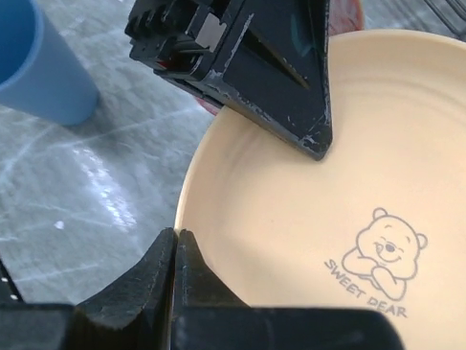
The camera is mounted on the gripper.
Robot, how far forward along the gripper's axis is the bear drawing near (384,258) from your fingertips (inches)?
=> 0.5
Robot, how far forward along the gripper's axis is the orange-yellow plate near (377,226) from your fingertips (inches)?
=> 1.0
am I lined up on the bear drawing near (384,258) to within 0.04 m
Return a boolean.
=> false
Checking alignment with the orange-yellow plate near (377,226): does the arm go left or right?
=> right
